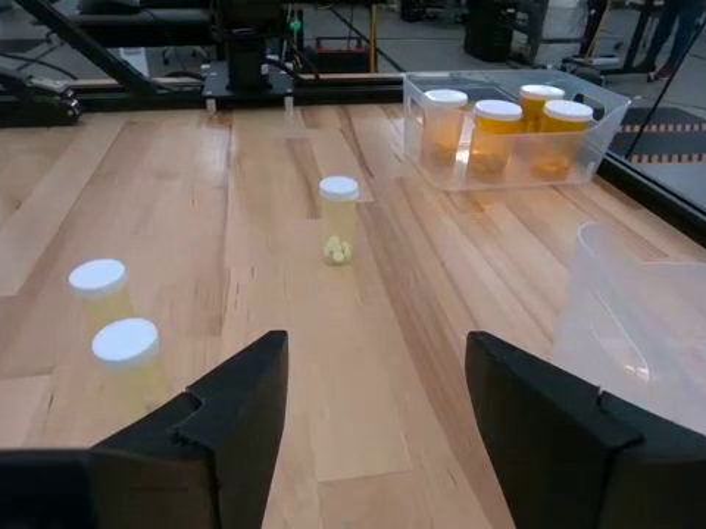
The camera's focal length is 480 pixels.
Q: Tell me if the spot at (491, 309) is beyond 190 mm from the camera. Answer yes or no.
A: yes
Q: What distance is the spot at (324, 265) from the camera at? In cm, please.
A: about 36.3 cm
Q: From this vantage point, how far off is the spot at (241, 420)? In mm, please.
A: about 68 mm
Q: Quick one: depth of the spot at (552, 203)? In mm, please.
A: about 459 mm
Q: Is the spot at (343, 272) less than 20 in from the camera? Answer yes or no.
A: yes
